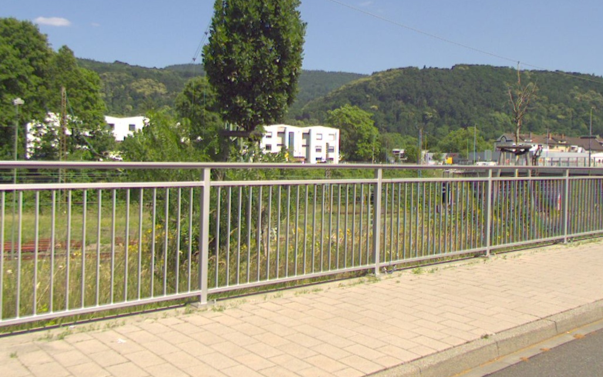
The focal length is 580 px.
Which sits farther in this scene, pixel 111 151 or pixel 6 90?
pixel 6 90

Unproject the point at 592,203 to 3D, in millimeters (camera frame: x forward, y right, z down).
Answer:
(11016, 5339, 257)

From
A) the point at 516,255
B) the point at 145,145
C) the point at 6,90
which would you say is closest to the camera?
the point at 145,145

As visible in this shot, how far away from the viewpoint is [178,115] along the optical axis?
8.42 meters

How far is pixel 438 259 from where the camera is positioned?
354 inches

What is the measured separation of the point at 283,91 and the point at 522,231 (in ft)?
18.7

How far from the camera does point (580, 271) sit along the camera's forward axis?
7.73 metres

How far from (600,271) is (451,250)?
2.10 meters

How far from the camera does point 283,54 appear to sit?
7.96 m

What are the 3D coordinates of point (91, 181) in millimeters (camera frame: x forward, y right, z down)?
(4653, -1708, -55)

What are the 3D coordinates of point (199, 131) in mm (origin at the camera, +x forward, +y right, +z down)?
(8501, -1511, -815)

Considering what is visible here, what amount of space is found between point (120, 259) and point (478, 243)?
518 cm

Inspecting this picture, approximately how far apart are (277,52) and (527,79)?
6956 mm

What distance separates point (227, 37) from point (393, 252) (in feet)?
11.8

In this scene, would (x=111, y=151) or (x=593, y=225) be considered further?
(x=593, y=225)

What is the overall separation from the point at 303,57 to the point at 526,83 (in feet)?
22.1

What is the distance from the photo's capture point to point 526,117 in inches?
498

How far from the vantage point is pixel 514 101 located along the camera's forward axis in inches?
507

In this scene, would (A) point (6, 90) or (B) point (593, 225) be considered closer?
(B) point (593, 225)

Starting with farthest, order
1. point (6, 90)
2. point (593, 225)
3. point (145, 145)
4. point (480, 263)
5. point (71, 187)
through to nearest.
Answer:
point (6, 90) → point (593, 225) → point (480, 263) → point (145, 145) → point (71, 187)

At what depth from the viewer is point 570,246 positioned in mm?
9733

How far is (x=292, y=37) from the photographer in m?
7.74

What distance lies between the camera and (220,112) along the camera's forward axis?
319 inches
